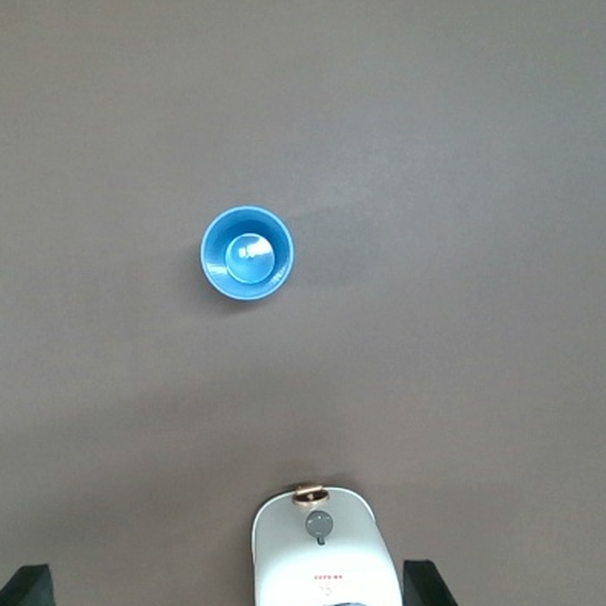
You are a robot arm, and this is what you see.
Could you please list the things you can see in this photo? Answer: There is a round blue cup or bowl, a pale rounded appliance-like object with a metallic piece at its end, and two dark gripper fingers, all against a plain grey-brown surface.
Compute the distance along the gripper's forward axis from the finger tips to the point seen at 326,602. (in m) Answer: 0.321 meters along the approach axis.
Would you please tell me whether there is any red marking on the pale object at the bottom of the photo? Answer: Yes, there is.
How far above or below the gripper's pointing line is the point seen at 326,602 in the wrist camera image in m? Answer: Jog 0.188 meters down.
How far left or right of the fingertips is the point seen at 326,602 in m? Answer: It's 0.063 meters to the right.
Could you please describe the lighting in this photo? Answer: The lighting is soft and fairly even, with faint shadows on the surface and small bright reflections on the shiny items.
